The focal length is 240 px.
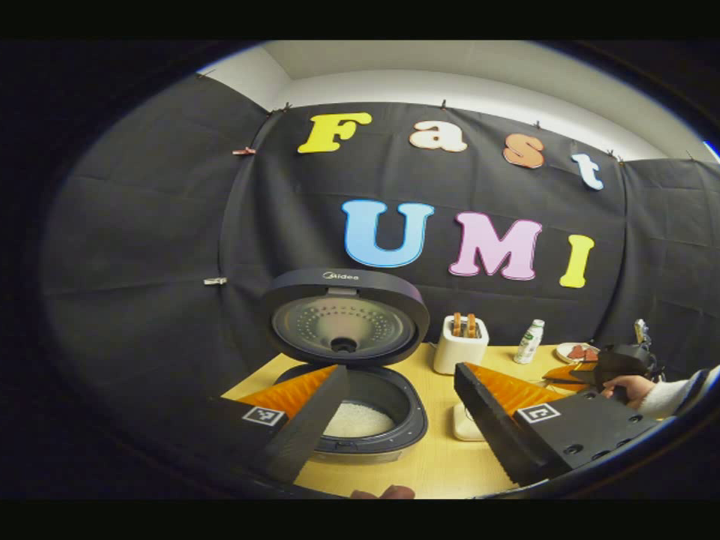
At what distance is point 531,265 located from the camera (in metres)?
0.781

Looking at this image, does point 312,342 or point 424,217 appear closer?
point 312,342

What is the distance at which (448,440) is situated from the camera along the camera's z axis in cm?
32.9

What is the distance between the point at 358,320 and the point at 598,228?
1166mm

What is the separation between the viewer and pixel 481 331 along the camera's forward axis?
0.619 meters

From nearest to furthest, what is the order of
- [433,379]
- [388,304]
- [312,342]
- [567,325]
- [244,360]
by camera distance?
[388,304] < [312,342] < [433,379] < [567,325] < [244,360]

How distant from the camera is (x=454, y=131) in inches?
30.29

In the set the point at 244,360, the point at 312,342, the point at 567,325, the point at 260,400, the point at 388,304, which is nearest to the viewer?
the point at 260,400

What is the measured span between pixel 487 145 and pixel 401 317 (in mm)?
910

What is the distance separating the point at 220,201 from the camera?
865 millimetres

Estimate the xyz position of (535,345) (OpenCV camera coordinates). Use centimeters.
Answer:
(56.1, 28.5, 59.0)

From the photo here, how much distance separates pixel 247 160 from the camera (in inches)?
35.24

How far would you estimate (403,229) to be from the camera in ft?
2.833

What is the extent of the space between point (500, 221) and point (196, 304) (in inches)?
50.70

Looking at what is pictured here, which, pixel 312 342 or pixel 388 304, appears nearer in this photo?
pixel 388 304

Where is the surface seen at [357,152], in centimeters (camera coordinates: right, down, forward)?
(-2.8, -52.8, 84.7)

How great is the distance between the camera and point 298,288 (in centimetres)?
26.8

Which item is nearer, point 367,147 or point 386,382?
point 386,382

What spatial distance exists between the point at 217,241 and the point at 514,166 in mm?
1296

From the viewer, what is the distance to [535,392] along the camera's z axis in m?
0.075

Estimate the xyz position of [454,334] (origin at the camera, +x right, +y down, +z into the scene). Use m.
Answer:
(0.264, 0.208, 0.614)

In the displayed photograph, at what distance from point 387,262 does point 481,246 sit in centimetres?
36.8

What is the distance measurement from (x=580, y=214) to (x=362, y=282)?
1.079m
